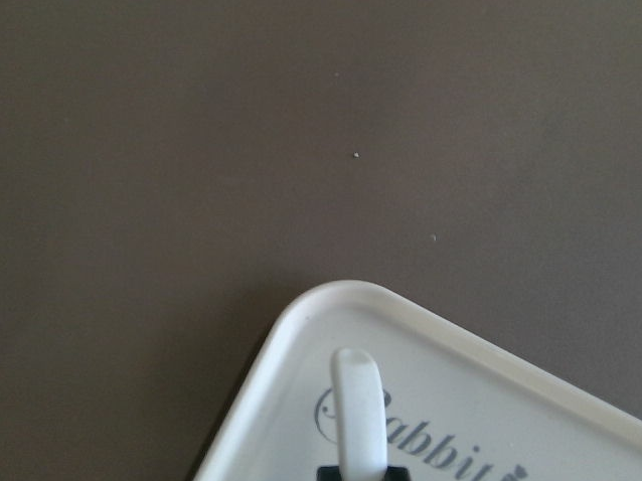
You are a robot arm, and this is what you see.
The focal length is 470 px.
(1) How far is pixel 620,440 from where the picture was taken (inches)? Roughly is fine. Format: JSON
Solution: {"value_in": 8}
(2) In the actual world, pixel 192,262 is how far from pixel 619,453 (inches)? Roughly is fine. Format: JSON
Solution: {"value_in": 8}
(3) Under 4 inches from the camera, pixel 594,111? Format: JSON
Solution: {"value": false}
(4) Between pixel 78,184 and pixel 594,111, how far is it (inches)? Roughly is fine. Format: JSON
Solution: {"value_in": 10}
